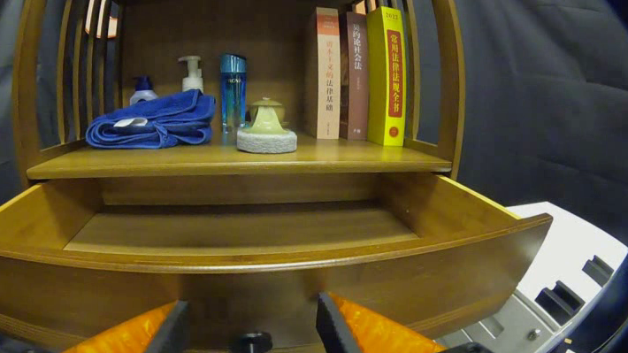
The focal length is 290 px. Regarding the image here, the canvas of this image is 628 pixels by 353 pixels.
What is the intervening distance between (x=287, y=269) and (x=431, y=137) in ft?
3.164

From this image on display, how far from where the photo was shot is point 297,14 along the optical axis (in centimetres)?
58.1

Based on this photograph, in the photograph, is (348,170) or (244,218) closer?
(348,170)

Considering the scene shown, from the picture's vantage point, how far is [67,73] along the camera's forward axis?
28.9 cm

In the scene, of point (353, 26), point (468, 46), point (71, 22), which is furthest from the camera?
point (468, 46)

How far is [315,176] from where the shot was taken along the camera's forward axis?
1.600 ft

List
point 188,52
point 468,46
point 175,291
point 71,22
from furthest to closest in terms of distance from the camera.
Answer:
point 468,46, point 188,52, point 71,22, point 175,291

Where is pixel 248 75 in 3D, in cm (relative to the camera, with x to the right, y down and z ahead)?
(-13.2, -25.6, 59.1)

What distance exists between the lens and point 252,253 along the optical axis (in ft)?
1.096

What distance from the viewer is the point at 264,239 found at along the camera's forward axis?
1.212 ft

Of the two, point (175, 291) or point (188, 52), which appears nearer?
point (175, 291)

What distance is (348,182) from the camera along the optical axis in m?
0.509

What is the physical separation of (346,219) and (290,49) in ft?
1.457

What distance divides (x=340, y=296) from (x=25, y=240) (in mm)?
318

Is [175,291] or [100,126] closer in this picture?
[175,291]

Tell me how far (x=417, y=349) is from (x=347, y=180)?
42.6 cm

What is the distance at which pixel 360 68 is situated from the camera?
485 mm

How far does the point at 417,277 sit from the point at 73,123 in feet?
1.628

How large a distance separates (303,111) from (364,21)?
27.3cm

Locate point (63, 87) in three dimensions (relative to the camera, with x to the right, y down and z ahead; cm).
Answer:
(-34.3, -15.7, 27.7)

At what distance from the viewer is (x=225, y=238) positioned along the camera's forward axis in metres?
0.361

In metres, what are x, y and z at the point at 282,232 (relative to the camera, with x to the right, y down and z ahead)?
(-0.042, 0.088, 0.391)

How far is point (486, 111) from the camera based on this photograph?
1.037 meters
